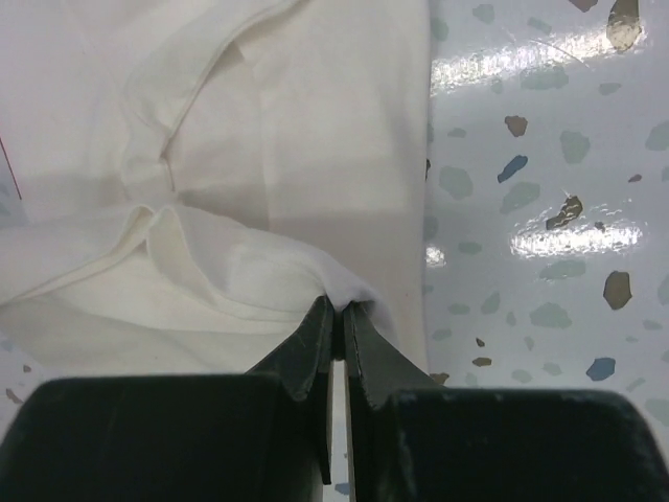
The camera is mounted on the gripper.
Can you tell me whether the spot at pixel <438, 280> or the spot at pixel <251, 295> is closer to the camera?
The spot at pixel <251, 295> is the nearer one.
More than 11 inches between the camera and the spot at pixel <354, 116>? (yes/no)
No.
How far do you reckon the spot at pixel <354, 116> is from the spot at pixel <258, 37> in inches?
Close to 2.5 inches.
